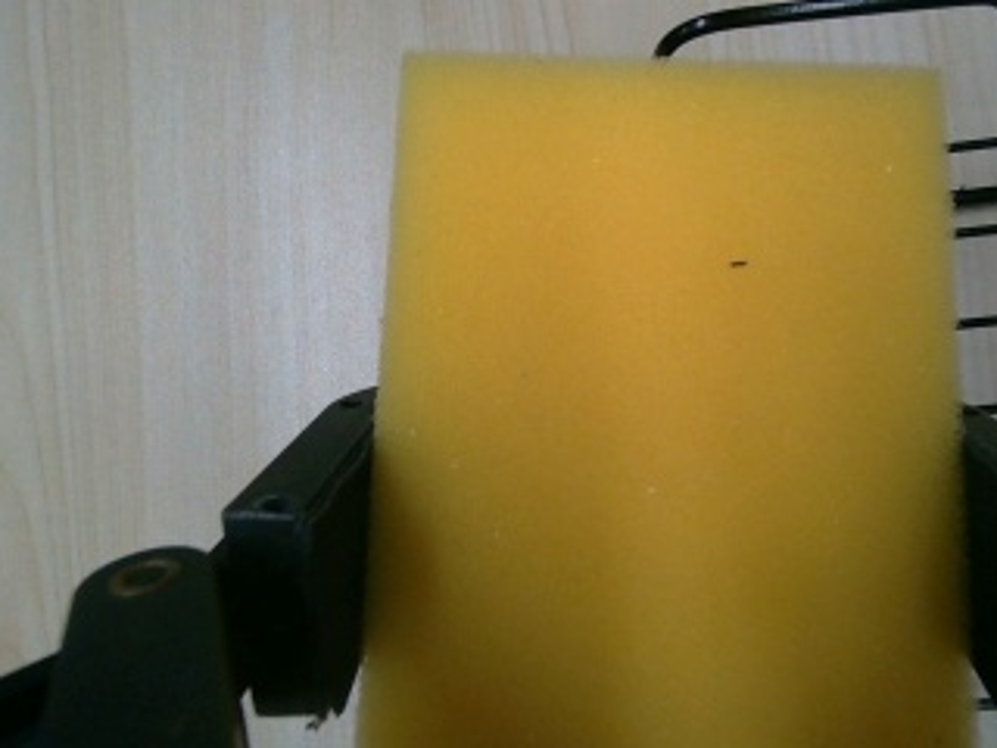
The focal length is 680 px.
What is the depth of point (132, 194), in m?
0.181
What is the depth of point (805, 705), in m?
0.073
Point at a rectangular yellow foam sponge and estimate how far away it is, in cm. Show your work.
Location: (665, 406)
Opposite edges: (378, 402), (958, 402)
Size in the image = 958 − 378 = 580 px
Physical size ≈ 6.7 cm
Distance from the camera = focal length × physical size ÷ size in the image = 680 × 6.7 ÷ 580 = 7.9 cm
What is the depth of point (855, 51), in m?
0.175
